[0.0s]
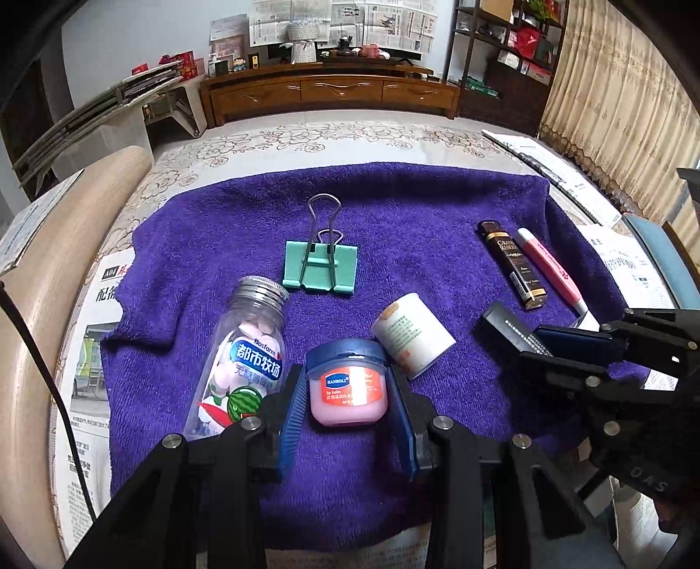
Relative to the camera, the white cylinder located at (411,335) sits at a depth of 113mm.
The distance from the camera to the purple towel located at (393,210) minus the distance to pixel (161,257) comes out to 66mm.
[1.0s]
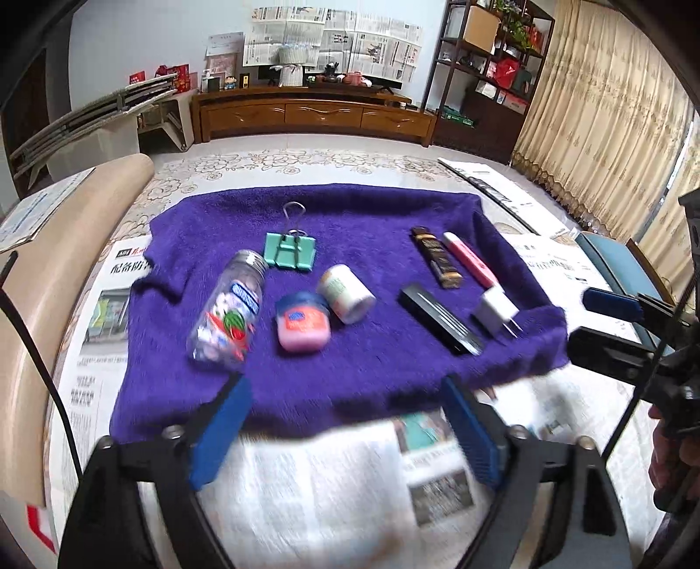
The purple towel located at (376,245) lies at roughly 256mm from the camera.
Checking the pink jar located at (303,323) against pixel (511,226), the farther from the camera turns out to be pixel (511,226).
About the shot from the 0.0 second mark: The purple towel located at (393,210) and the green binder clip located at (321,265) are 88mm apart.
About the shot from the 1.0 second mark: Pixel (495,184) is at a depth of 465mm.
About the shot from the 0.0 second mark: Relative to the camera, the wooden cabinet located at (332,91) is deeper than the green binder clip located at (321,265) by 1241mm.
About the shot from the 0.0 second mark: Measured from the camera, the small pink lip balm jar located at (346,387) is 106mm away.
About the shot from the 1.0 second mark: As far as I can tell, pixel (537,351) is 166mm from the camera.
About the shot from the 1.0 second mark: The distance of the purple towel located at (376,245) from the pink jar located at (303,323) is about 125mm.
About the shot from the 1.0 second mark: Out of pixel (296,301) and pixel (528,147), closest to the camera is pixel (296,301).
